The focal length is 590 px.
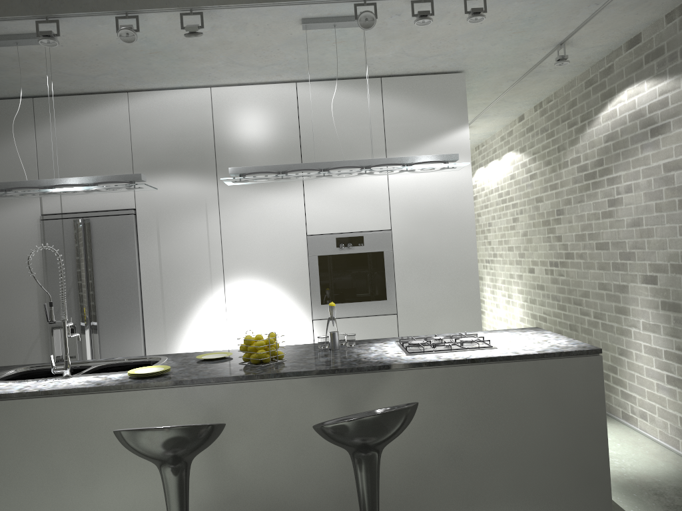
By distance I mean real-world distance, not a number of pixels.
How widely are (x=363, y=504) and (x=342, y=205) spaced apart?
280cm

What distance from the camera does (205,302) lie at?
4829 millimetres

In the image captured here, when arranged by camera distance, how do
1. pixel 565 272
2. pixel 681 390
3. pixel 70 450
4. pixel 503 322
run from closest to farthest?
1. pixel 70 450
2. pixel 681 390
3. pixel 565 272
4. pixel 503 322

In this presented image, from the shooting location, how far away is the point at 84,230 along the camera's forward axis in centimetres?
474

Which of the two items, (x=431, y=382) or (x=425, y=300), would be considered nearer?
(x=431, y=382)

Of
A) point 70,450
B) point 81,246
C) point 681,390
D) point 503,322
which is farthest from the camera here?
point 503,322

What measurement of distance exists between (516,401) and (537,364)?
0.22 metres

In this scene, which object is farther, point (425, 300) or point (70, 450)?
point (425, 300)

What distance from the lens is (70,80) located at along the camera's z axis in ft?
14.6

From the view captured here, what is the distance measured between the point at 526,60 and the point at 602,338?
2.45 m

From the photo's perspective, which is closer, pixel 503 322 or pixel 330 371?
pixel 330 371

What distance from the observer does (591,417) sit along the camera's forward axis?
9.87 feet

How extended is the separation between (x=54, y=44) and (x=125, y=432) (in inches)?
91.0

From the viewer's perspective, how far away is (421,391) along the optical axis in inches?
117

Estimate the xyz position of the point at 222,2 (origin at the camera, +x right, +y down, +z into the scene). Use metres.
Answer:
(-0.67, -1.43, 3.34)

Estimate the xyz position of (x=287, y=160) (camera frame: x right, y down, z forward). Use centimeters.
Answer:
(-44, -78, 485)

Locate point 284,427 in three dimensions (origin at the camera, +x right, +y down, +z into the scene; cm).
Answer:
(-28, 86, 296)

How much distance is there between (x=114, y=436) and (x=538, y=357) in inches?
85.0

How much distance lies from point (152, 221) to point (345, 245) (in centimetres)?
159

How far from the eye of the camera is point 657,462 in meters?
3.99

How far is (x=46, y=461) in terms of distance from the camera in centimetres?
291

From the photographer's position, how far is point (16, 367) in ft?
12.1

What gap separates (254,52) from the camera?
163 inches
